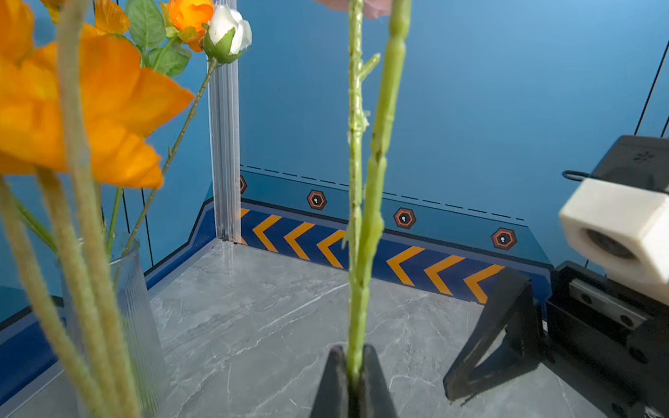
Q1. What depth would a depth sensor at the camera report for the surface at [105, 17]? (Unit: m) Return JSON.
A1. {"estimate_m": 0.316}

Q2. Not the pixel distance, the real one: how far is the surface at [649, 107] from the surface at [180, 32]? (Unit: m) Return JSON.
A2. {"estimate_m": 0.697}

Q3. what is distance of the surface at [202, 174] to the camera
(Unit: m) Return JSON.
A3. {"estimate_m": 0.709}

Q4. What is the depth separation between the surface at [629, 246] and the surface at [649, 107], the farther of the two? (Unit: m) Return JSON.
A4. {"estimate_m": 0.366}

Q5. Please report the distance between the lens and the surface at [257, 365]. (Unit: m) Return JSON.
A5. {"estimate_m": 0.479}

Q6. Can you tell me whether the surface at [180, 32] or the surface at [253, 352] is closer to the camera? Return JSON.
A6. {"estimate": "surface at [180, 32]"}

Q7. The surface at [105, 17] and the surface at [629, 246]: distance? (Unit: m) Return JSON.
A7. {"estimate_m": 0.434}

